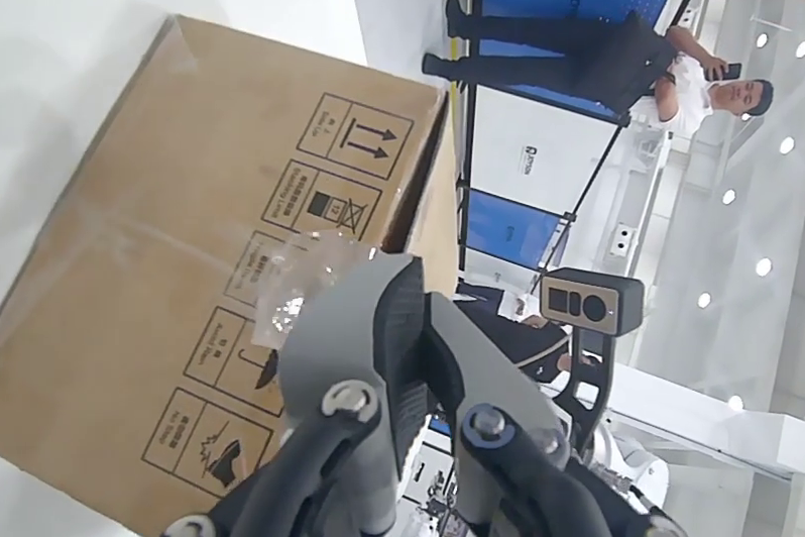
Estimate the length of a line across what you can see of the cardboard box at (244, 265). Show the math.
Physical size ≈ 23.1 cm
Endpoints: (103, 513), (358, 67)
Apparent size = √((358 - 103)² + (513 - 67)²) = 514 px
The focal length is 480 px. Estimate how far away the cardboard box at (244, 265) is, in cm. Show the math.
Depth = focal length × physical size / apparent size = 480 × 23.1 / 514 = 21.6 cm
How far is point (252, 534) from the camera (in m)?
0.070
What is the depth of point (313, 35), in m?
0.393
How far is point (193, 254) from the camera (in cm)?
21.9
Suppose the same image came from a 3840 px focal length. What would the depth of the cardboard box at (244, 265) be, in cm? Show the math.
Depth = focal length × physical size / apparent size = 3840 × 23.1 / 514 = 172.6 cm
